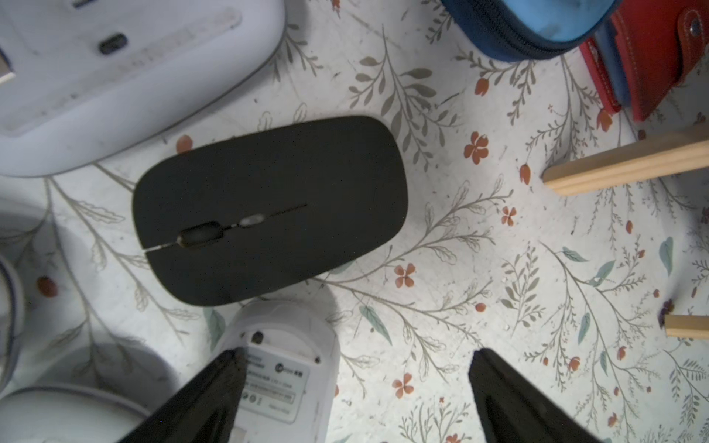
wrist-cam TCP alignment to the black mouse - 3.5 centimeters to the left; 5.0 centimeters up.
